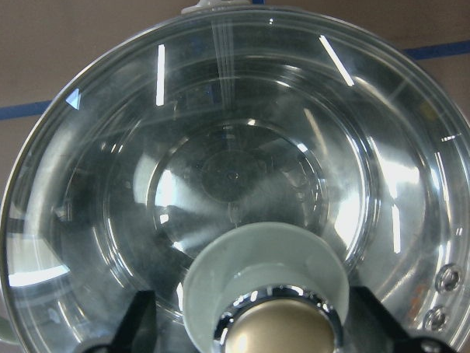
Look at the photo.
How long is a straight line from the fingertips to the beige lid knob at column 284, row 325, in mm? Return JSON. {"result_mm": 44}
